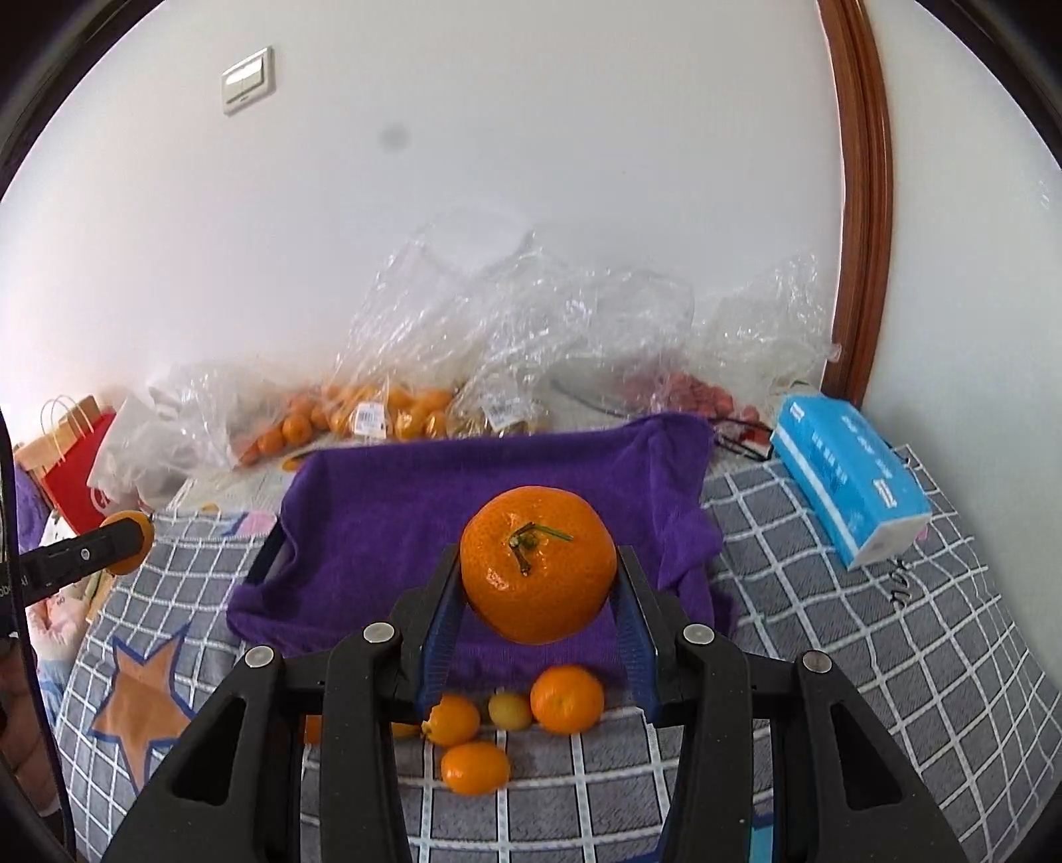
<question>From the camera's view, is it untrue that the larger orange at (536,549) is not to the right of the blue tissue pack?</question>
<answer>no</answer>
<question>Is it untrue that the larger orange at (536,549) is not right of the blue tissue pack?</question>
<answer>no</answer>
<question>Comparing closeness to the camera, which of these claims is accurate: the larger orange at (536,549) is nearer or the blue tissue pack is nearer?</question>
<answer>the larger orange is nearer</answer>
